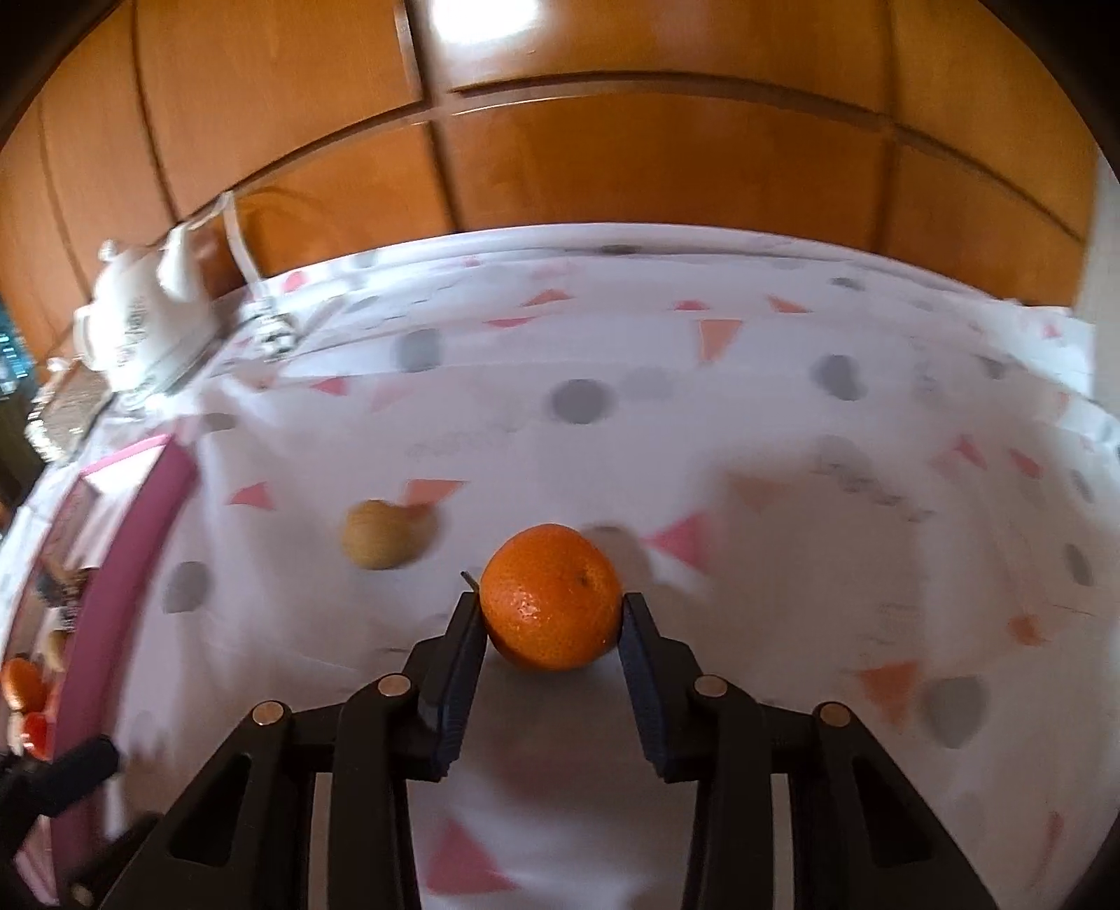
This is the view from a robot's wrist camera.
How wide does the hand have to open to take the loose orange (centimeters)? Round it. Answer in JSON. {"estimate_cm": 4}
Tell me how far into the scene the tan round fruit sits, measured from the camera. (Unit: centimeters) Round it. Answer in JSON. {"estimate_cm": 14}
How far is the loose orange from where the picture was taken (centimeters)? Round it. Answer in JSON. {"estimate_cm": 10}
